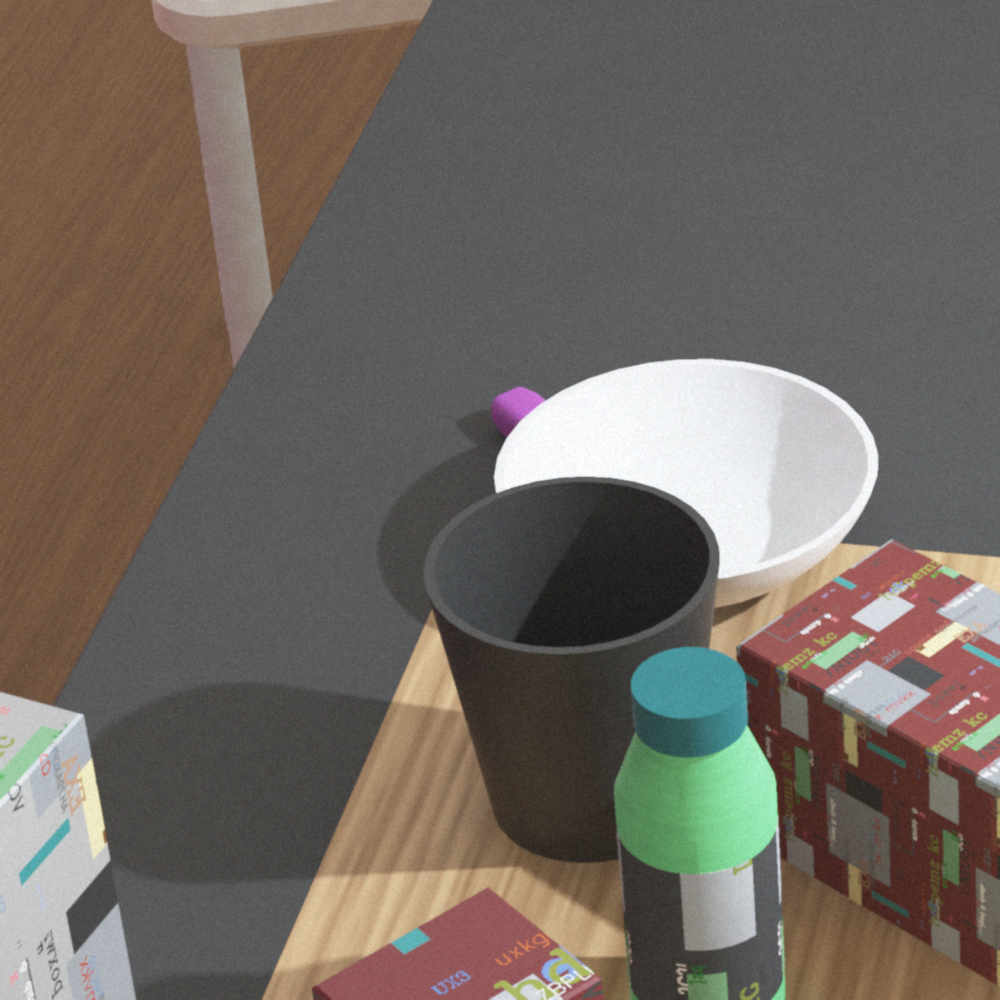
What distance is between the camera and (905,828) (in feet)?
3.44

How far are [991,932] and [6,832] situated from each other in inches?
11.77

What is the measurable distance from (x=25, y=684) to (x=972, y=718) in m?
1.36

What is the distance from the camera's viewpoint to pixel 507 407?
1279 millimetres

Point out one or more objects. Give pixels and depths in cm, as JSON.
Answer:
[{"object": "bottle", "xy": [698, 837], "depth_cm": 98.7}, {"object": "bowl", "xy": [715, 455], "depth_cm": 125.3}]

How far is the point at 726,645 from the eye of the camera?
118.5 centimetres

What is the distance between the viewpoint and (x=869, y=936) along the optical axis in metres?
1.07

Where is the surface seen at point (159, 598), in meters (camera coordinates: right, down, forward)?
(-0.111, 0.032, 1.229)

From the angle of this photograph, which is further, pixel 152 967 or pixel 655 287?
pixel 655 287

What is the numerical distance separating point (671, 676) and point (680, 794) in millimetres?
31

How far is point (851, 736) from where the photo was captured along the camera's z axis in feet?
3.43

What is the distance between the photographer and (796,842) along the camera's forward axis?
1090 millimetres

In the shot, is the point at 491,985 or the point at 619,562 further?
the point at 619,562

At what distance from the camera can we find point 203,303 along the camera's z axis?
2671 millimetres

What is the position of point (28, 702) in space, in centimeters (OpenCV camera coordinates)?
(-11.4, 4.9, 90.9)

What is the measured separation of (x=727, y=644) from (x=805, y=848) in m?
0.11

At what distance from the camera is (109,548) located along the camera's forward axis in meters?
2.44

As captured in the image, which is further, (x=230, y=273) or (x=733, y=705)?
(x=230, y=273)
